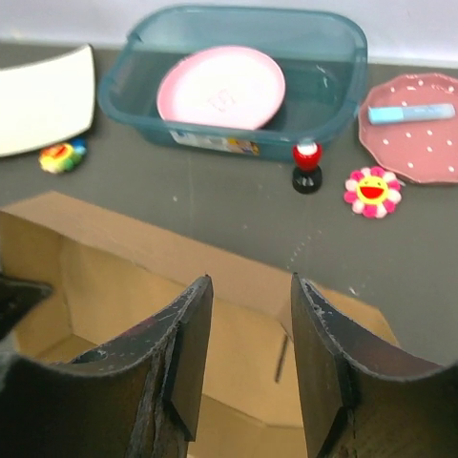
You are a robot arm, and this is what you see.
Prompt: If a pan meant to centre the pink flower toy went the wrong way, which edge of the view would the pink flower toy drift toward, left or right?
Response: right

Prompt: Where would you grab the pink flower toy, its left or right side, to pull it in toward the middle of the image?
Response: left

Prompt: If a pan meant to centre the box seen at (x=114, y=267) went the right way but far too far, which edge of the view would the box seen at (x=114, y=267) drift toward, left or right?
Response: right

